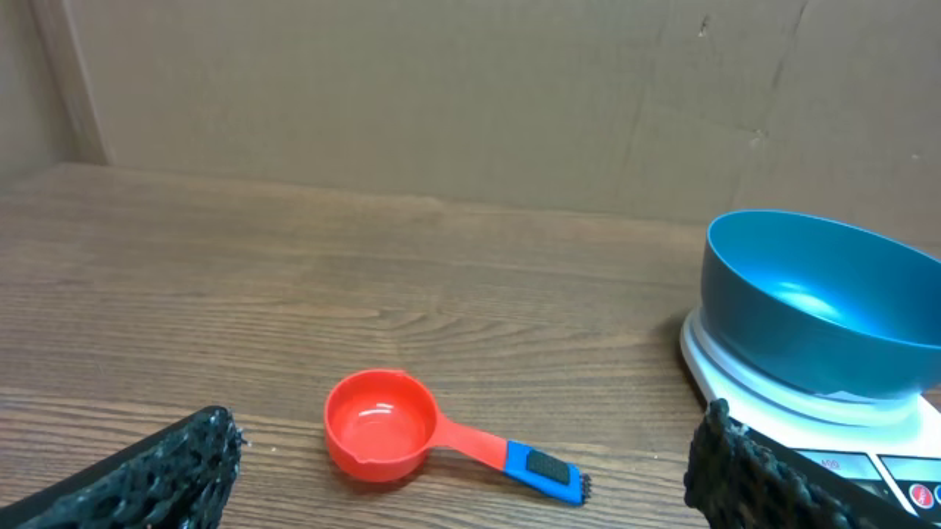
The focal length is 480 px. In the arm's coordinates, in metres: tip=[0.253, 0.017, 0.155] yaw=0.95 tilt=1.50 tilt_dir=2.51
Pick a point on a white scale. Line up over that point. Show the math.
White scale: pixel (871, 440)
Going straight down, the gripper lands: below the picture
Error right in the picture ≈ 0.260 m
Error up in the picture ≈ 0.133 m
Picture right, in the arm's axes = (cos(yaw), sin(yaw)) = (cos(0.95), sin(0.95)) = (0.582, 0.813)
Picture up, in the arm's axes = (-sin(yaw), cos(yaw)) = (-0.813, 0.582)
Move = error right * picture right + error up * picture up = 0.260 * (0.582, 0.813) + 0.133 * (-0.813, 0.582) = (0.043, 0.289) m
Goal = tip + move = (0.253, 0.017) + (0.043, 0.289) = (0.296, 0.306) m
Length of the move = sqrt(0.043^2 + 0.289^2) = 0.292 m
Lined up already (within 0.02 m)? 0.292 >= 0.02, so no
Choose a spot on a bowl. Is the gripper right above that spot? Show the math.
Bowl: pixel (821, 293)
Going straight down, the gripper lands: below the picture
Error right in the picture ≈ 0.293 m
Error up in the picture ≈ 0.254 m
Picture right, in the arm's axes = (cos(yaw), sin(yaw)) = (cos(0.95), sin(0.95)) = (0.582, 0.813)
Picture up, in the arm's axes = (-sin(yaw), cos(yaw)) = (-0.813, 0.582)
Move = error right * picture right + error up * picture up = 0.293 * (0.582, 0.813) + 0.254 * (-0.813, 0.582) = (-0.036, 0.386) m
Goal = tip + move = (0.253, 0.017) + (-0.036, 0.386) = (0.217, 0.403) m
Length of the move = sqrt((-0.036)^2 + 0.386^2) = 0.388 m
Lined up (within 0.02 m)? 0.388 >= 0.02, so no
